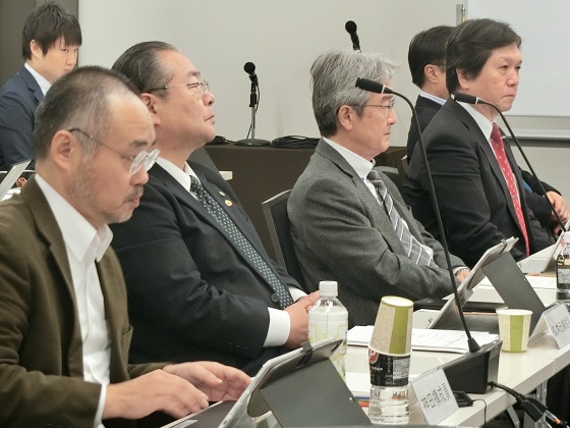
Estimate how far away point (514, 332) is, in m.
4.54
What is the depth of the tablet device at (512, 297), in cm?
485.7
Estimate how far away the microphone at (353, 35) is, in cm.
961.6
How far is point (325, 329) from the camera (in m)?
4.02
